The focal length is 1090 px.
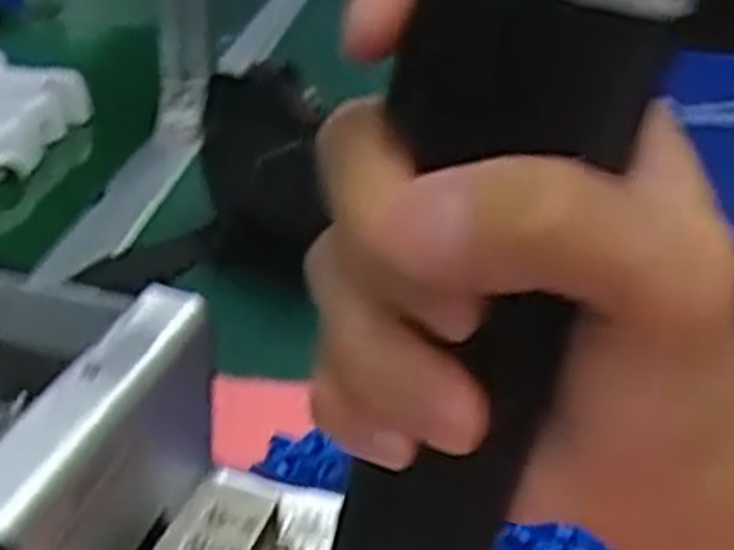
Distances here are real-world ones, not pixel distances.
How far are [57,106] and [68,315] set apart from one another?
540 millimetres

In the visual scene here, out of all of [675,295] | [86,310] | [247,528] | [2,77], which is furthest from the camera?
[2,77]

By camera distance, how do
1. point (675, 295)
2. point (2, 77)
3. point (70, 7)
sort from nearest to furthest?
point (675, 295)
point (2, 77)
point (70, 7)

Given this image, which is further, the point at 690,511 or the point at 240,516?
the point at 240,516

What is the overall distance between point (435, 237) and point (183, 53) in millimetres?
760

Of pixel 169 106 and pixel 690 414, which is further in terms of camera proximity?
pixel 169 106

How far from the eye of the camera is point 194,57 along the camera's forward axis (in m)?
0.90

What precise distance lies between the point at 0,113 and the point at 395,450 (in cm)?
67.9

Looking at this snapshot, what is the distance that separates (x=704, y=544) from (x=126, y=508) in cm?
18.0

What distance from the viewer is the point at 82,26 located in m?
1.19

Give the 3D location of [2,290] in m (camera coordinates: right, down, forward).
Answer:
(-0.118, 0.005, 0.353)

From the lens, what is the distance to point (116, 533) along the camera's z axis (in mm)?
332

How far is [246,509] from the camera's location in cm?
32.2

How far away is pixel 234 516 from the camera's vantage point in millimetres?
317

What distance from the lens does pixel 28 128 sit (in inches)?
31.69

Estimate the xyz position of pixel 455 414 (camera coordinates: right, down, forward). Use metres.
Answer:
(0.016, 0.025, 0.191)

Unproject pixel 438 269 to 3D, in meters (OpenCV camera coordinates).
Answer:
(0.011, -0.001, 0.174)

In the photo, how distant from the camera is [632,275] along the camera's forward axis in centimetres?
17.3

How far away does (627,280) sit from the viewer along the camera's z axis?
6.81 inches

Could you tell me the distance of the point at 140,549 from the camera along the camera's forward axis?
338mm

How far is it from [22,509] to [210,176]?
505 millimetres

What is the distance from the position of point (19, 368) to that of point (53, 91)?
0.55m
